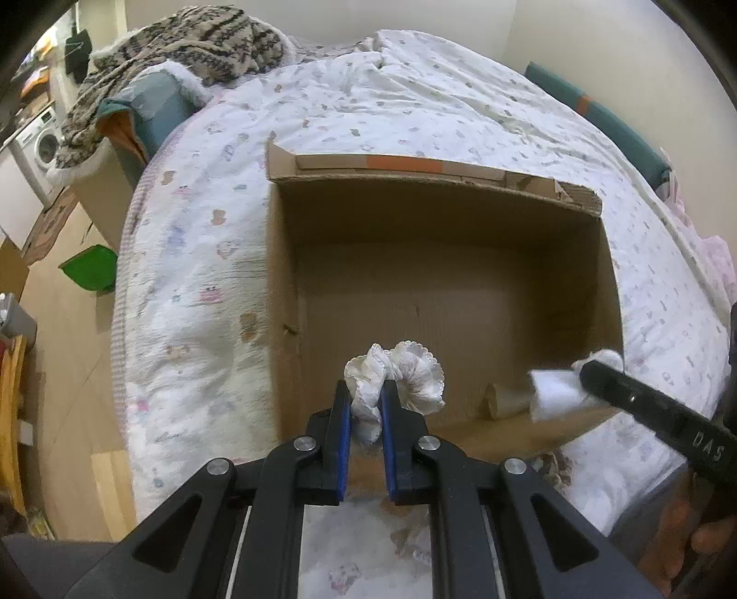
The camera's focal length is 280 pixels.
### Is the white scalloped-edge cloth located more distant from the camera compared to the spot at <182, 416>? (yes/no)
no

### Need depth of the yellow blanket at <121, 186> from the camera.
not in frame

### Check whether the camera can see an open cardboard box. (yes/no)
yes

### nearer the camera? the spot at <446, 77> or the bed at <193, 277>
the bed at <193, 277>

